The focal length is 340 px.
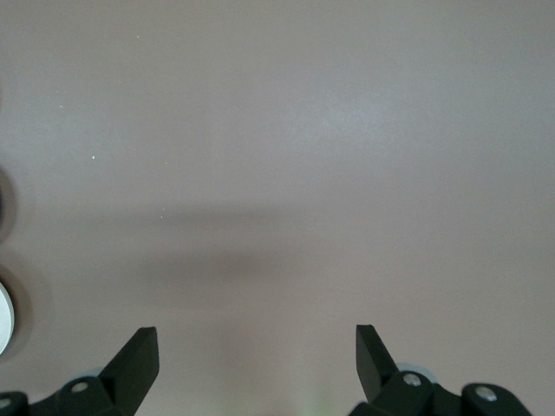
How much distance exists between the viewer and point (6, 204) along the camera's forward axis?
2.014 feet

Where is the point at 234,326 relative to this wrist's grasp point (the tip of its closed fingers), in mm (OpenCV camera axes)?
(-74, 161, 469)

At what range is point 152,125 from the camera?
58.2cm

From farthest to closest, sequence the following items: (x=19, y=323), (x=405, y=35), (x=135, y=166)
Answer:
1. (x=19, y=323)
2. (x=135, y=166)
3. (x=405, y=35)

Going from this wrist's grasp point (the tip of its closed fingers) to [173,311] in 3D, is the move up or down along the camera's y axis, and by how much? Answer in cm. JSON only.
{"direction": "down", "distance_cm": 13.4}

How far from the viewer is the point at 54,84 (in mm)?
578

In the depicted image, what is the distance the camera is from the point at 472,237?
23.16 inches

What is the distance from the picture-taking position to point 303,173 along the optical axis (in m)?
0.584

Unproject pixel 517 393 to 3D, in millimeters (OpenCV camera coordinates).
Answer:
(450, 348, 630)

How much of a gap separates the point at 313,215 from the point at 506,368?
1.534 feet

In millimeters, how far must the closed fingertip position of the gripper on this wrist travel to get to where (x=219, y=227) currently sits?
452

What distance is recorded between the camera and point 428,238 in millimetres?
592

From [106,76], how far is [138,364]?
1.913 ft

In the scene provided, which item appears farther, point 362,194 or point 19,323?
point 19,323

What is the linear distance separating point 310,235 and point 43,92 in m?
0.530

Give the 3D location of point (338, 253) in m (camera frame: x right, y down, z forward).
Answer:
(0.106, 0.079, 0.603)

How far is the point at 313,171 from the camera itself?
1.912ft

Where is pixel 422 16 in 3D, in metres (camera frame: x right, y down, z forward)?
(0.231, -0.311, 0.536)

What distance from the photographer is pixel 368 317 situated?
2.032ft

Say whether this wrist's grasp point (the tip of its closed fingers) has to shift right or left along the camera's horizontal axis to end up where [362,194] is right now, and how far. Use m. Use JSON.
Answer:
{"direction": "right", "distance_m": 0.156}

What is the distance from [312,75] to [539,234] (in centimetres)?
48.2

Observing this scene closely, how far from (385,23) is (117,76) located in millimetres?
457

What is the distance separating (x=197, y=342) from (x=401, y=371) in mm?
600

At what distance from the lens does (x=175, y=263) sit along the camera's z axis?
618mm

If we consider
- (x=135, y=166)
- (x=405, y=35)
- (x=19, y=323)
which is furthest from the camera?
(x=19, y=323)

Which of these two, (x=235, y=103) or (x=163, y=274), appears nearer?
(x=235, y=103)
